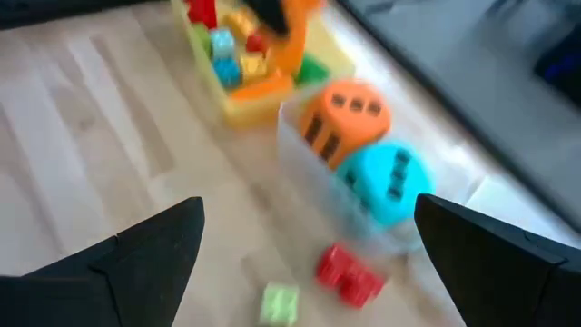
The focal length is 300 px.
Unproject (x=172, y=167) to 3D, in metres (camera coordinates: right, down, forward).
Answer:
(-0.136, 0.006, 0.339)

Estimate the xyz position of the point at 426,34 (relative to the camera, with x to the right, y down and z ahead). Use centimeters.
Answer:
(95.3, -88.7, 204.9)

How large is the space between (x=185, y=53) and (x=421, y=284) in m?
0.433

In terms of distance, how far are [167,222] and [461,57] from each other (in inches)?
93.97

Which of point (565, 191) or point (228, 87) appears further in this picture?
point (565, 191)

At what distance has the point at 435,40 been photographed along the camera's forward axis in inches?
80.34

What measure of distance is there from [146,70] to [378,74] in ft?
1.174

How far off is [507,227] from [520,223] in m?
0.338

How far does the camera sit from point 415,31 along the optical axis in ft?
6.719

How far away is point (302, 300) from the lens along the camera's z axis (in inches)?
11.90

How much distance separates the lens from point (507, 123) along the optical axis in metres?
1.765

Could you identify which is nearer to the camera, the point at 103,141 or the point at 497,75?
the point at 103,141

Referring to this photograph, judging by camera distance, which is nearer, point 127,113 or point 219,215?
point 219,215

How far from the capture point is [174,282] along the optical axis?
8.4 cm

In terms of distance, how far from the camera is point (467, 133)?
0.475 metres

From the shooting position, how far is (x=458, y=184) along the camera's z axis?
16.59 inches

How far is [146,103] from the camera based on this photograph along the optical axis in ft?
1.225

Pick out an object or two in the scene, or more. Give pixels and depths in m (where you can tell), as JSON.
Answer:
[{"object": "clear tray", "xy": [300, 168]}, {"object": "light green block", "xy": [280, 302], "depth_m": 0.278}, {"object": "red block", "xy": [348, 272], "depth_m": 0.296}]
